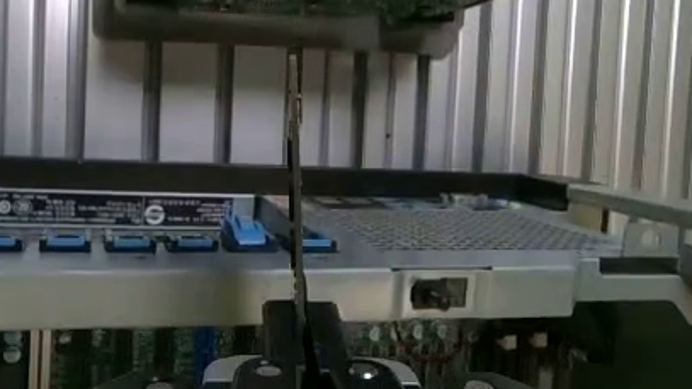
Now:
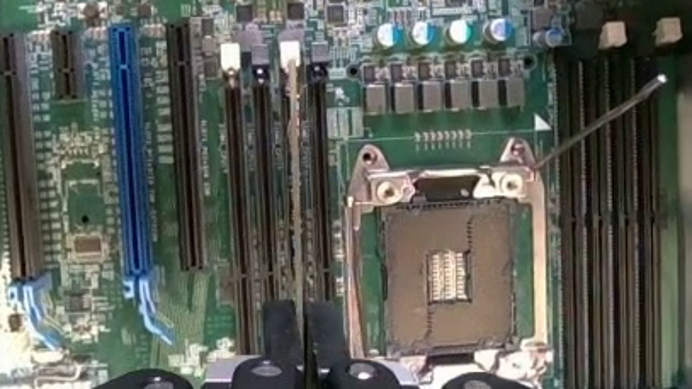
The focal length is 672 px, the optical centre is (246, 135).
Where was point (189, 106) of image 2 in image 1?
hidden
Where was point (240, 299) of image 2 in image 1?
out of view
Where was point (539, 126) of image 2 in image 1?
hidden
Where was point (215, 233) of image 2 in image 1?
out of view
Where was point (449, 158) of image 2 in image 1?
out of view
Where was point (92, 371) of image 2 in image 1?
out of view
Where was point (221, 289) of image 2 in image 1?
out of view
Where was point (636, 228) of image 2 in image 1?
out of view
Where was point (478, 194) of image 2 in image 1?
out of view
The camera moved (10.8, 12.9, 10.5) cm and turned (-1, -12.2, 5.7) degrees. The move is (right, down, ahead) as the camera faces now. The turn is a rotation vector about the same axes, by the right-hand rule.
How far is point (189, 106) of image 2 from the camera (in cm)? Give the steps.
In image 1: hidden, so can't triangulate
Depth by eye ≈ 24.2 cm
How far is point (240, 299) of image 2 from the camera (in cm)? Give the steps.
In image 1: out of view, so can't triangulate
Depth by eye ≈ 25.3 cm
